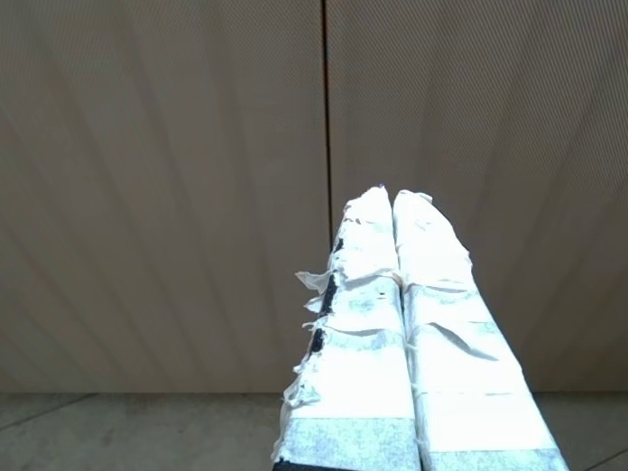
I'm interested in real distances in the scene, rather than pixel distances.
Prompt: What's the length of the vector from pixel column 132, row 420 to pixel column 20, row 51? Reply in plain English.
Response: roughly 57.2 centimetres

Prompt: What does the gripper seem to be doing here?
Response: Approaching door-like panels, perhaps to open them

Prompt: Compute the norm of the vector from the ribbed doors at column 124, row 142 to pixel column 494, row 296. Reply in plain English.
Response: ~33.1 centimetres

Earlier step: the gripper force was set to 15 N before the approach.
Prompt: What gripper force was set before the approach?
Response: 15 N

Prompt: Say whether the ribbed doors at column 124, row 142 sits closer to the lens than pixel column 20, row 51 does.
Response: No.

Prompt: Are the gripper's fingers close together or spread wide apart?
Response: The fingers are close together.

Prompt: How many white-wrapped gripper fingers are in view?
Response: There are two white-wrapped fingers.

Prompt: Find the depth of pixel column 153, row 277. Reply in plain English.
Response: Looks like 49.4 centimetres.

